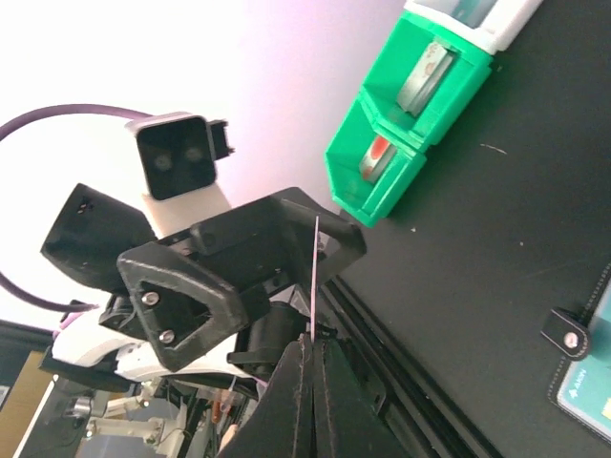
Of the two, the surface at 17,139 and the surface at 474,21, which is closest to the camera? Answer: surface at 474,21
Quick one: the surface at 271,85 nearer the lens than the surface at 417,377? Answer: no
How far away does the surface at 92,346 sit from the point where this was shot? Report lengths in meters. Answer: 0.436
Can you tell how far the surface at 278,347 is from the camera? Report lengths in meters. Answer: 0.409
